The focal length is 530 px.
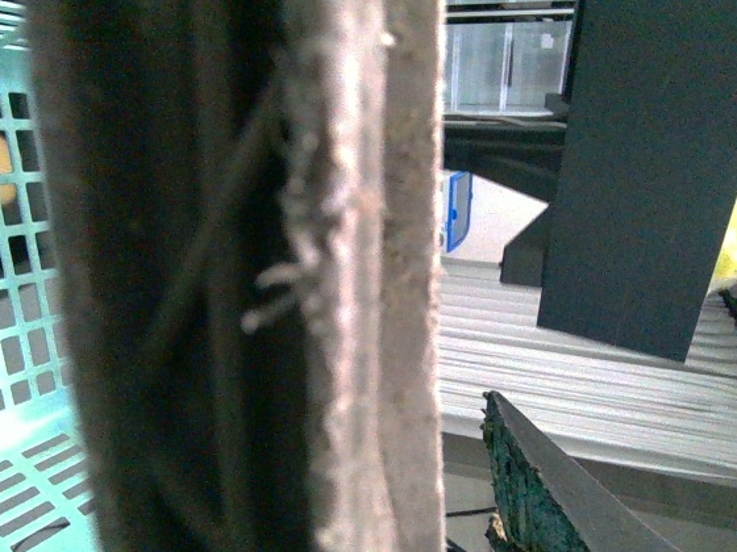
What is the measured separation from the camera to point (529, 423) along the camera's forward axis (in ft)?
0.281

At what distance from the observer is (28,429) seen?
29.8 centimetres

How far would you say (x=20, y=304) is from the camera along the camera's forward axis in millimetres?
284

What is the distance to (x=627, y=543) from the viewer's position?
0.207 feet

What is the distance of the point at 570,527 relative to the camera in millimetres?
66

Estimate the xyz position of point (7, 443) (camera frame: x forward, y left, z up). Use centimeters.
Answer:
(28.9, 20.4, -9.5)

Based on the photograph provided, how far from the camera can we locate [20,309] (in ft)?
0.933

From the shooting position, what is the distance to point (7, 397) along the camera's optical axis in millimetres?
288

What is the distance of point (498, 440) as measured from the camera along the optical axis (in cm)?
9.0

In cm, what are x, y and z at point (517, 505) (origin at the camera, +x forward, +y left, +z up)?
(8.0, -2.3, -3.6)

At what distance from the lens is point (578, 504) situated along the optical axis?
6.9 cm
